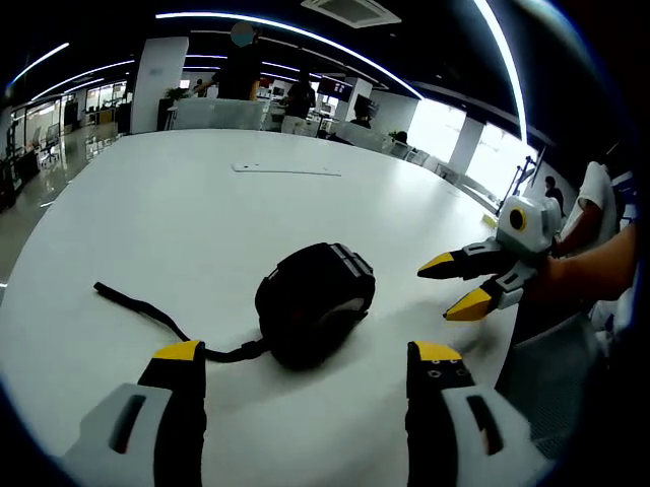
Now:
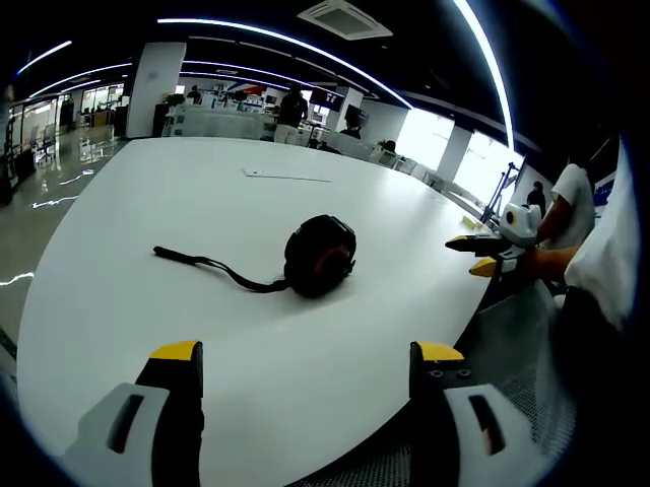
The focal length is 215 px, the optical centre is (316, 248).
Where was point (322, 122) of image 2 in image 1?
[331, 112]
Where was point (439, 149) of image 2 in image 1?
[451, 141]
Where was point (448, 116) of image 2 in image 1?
[460, 107]
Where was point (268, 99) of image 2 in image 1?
[276, 91]
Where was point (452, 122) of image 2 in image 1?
[464, 113]
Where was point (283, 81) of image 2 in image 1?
[290, 73]
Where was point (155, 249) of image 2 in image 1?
[96, 285]
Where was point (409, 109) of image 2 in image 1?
[420, 99]
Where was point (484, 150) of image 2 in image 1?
[497, 142]
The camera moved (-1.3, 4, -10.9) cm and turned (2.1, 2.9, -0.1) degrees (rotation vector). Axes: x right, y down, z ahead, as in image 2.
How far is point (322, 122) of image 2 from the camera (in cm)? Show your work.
Same point in image 1: (331, 112)
Lens distortion: too large to triangulate
Estimated depth ≈ 342.7 cm
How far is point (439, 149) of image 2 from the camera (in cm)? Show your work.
Same point in image 1: (451, 141)
Lens distortion: too large to triangulate
Estimated depth ≈ 487.9 cm
